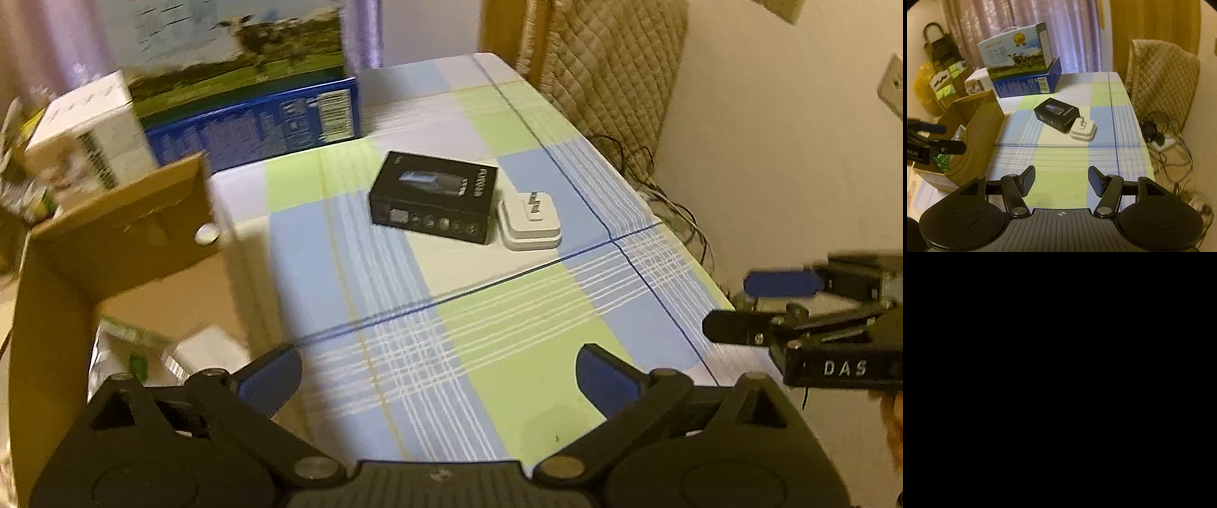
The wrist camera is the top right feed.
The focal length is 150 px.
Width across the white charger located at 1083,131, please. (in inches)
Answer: 2.7 inches
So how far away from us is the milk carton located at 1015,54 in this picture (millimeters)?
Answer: 472 millimeters
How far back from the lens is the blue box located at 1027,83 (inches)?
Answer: 22.2 inches
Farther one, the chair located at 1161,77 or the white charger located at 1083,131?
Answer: the chair
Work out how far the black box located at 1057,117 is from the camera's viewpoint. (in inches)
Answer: 16.3 inches
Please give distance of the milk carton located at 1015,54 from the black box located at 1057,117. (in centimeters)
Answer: 30.7 centimeters
